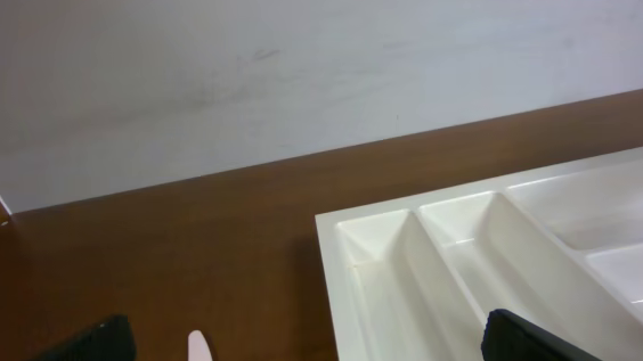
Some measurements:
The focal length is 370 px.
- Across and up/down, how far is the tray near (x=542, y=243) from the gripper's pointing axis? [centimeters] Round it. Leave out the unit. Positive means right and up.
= 18, -8
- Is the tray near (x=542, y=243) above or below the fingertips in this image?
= above
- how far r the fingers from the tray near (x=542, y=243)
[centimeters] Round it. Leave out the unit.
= 26
